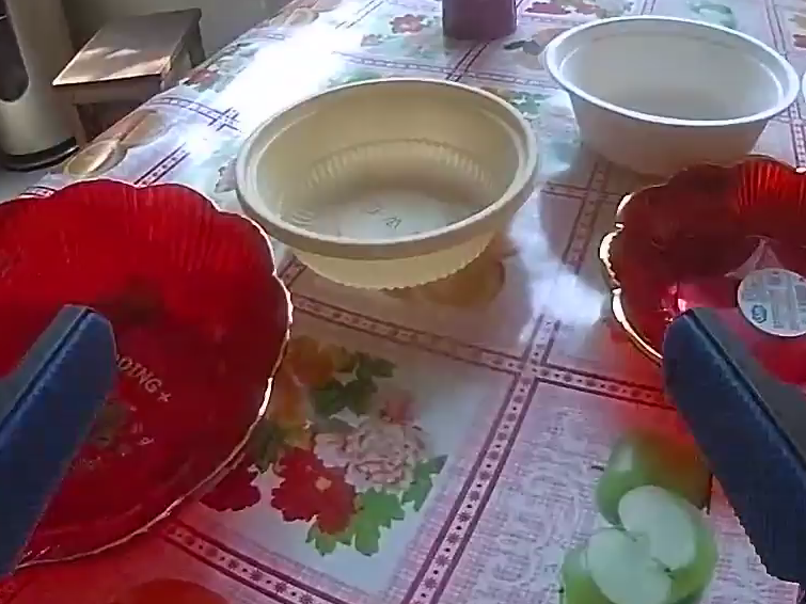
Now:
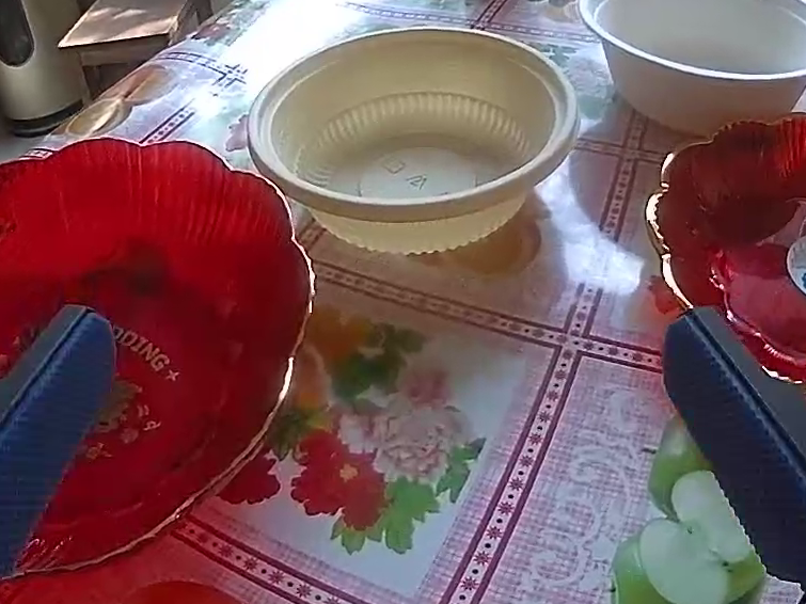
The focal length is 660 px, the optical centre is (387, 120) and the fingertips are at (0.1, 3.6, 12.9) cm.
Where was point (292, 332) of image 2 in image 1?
[272, 358]
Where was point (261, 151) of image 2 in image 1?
[246, 193]
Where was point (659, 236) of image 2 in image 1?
[611, 273]
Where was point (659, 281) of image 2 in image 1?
[611, 314]
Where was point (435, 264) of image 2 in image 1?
[405, 298]
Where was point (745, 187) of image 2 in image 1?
[698, 226]
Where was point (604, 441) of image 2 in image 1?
[556, 458]
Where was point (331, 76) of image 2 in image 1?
[314, 123]
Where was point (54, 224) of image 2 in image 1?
[57, 258]
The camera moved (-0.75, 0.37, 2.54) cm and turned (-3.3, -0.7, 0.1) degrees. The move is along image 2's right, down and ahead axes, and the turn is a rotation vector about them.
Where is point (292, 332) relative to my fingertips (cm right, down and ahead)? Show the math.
In image 1: (272, 358)
Lens distortion: too large to triangulate
Estimated depth ≈ 19.0 cm
Right of the camera ≈ -2.9 cm
Down from the camera ≈ 6.4 cm
From the fingertips = (right, down, depth) − fingertips = (-2.9, 6.4, 19.0) − (0.1, 3.6, 12.9) = (-3.0, 2.8, 6.1) cm
Between the fingers? no
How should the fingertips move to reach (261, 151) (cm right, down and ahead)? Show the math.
In image 1: (246, 193)
Lens distortion: small
With the camera's turn undone = (246, 193) rotated by (3.3, 0.7, -0.1) degrees = (255, 155)
Parallax in x = 255 − 261 = -6 px, too small to triangulate
Estimated depth ≈ 26.5 cm
Right of the camera ≈ -5.2 cm
Down from the camera ≈ 1.3 cm
From the fingertips = (right, down, depth) − fingertips = (-5.2, 1.3, 26.5) − (0.1, 3.6, 12.9) = (-5.3, -2.3, 13.6) cm
Between the fingers? no
